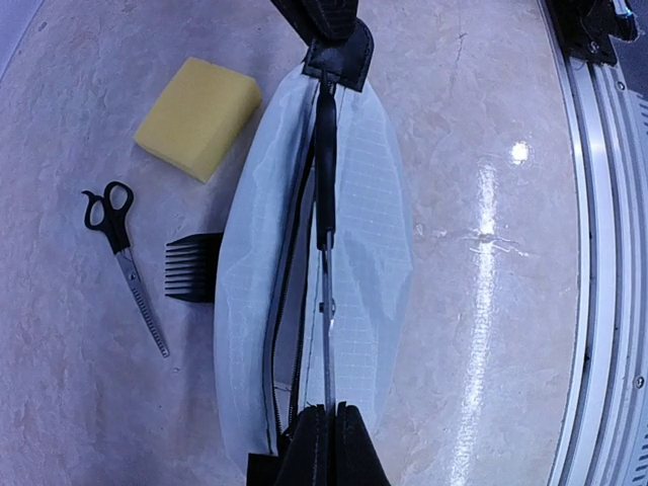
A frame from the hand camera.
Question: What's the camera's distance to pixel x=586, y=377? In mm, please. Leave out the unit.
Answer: 213

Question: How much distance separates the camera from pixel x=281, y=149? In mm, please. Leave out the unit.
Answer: 155

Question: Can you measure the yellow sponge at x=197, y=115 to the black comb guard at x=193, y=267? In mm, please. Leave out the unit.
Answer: 112

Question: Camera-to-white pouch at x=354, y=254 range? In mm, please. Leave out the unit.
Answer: 158

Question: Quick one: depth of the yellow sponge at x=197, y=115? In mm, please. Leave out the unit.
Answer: 243

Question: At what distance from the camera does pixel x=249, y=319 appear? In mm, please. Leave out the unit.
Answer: 146

